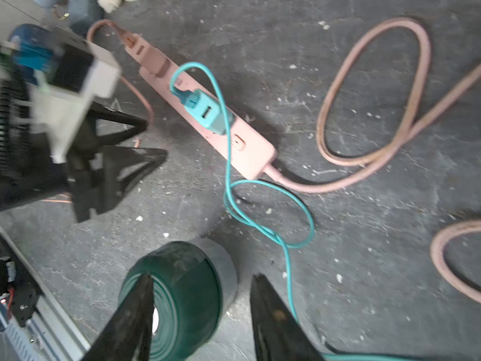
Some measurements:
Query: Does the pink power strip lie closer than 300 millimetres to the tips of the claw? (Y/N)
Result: Y
